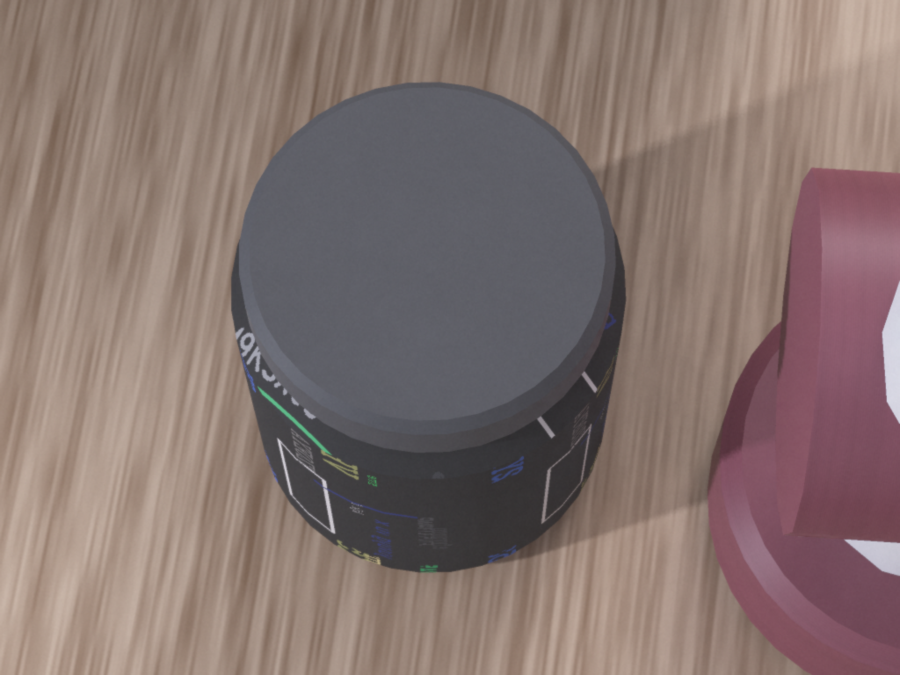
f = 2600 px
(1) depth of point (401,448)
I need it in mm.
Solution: Around 463mm.
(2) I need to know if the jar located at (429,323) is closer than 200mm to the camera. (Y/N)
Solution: N.
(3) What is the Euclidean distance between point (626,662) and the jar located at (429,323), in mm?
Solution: About 112mm, straight-line.
